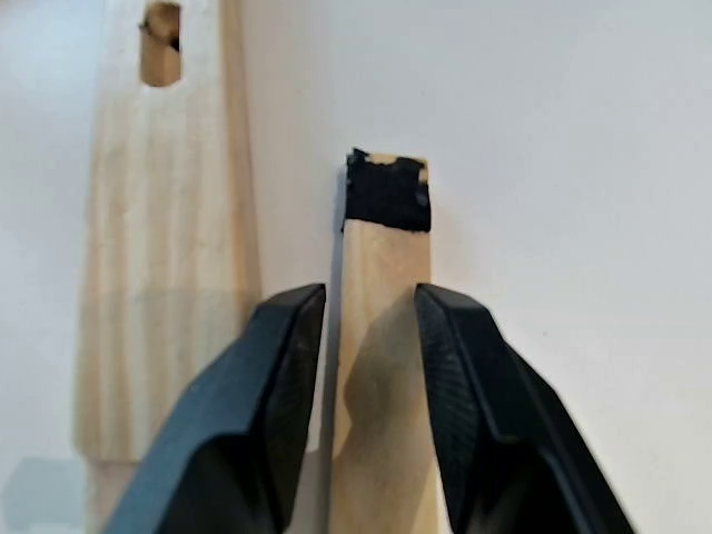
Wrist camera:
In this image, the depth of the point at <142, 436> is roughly 8 cm.
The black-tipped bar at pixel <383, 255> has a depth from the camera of 10 cm.
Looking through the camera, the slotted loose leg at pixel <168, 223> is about 9 cm away.
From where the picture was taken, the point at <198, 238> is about 9 cm away.
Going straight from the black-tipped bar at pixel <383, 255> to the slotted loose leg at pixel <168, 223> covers 6 cm.
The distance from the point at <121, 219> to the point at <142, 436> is 6 cm.
